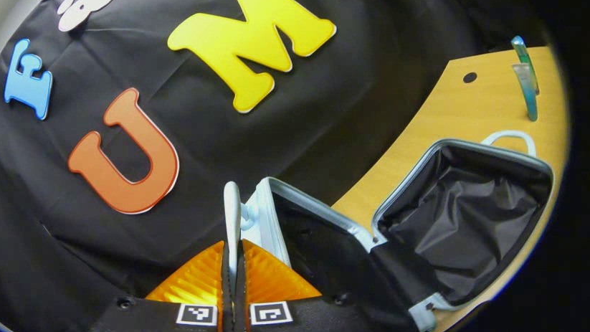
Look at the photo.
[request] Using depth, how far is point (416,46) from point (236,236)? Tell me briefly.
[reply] About 30 inches, straight-line.
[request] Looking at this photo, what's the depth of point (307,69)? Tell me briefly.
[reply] 19 inches or so.
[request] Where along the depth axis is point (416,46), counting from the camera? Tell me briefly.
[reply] Roughly 22 inches.
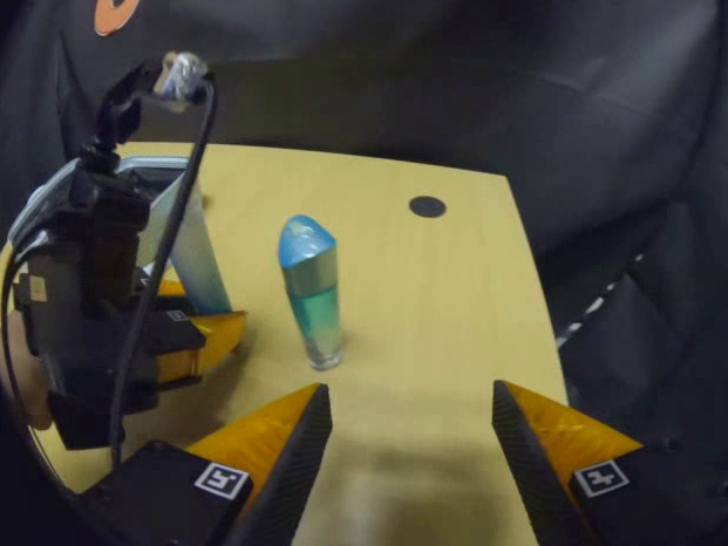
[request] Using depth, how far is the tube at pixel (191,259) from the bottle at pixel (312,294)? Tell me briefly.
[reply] About 4 inches, straight-line.
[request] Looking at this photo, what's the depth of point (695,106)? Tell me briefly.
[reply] 16 inches or so.
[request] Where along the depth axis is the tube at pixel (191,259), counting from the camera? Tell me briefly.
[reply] Roughly 9 inches.
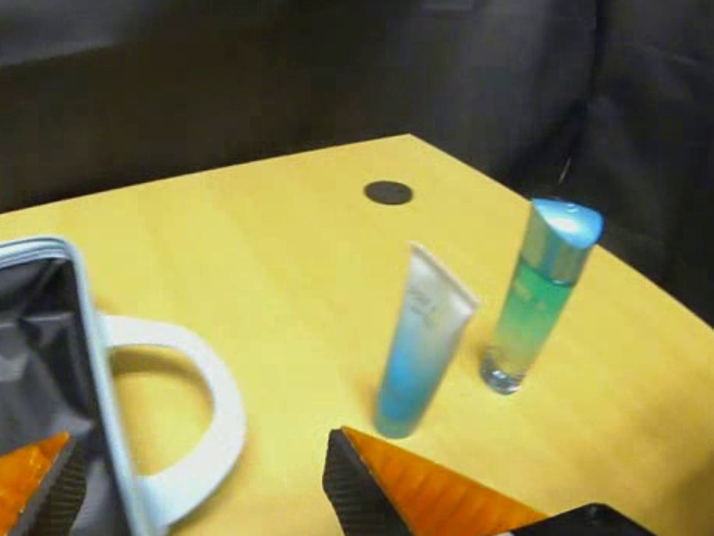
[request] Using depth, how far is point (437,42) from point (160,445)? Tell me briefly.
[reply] About 24 inches, straight-line.
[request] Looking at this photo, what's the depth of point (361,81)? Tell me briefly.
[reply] 23 inches or so.
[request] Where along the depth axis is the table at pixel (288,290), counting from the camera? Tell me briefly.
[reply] Roughly 16 inches.
